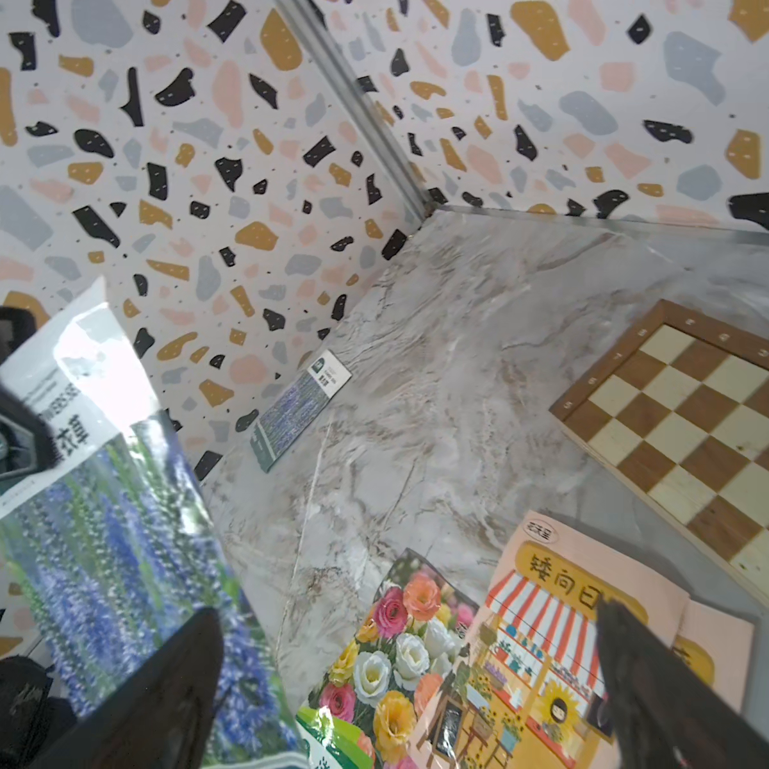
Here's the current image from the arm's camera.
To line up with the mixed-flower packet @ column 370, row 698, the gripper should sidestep left.
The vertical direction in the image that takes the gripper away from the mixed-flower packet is up.
